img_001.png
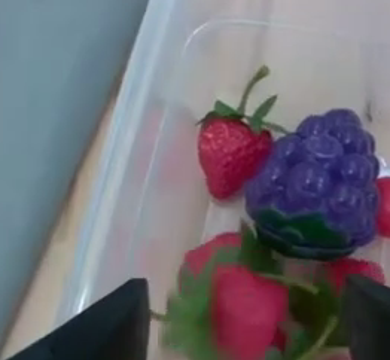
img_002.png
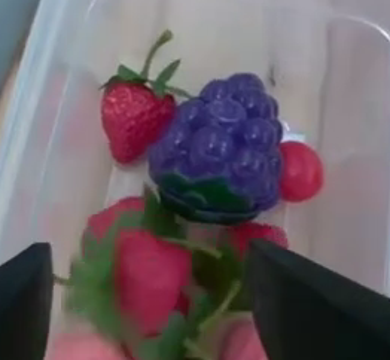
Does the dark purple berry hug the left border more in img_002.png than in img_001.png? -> yes
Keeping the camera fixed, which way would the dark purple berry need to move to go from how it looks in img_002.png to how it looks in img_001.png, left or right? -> right
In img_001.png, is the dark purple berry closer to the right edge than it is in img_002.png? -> yes
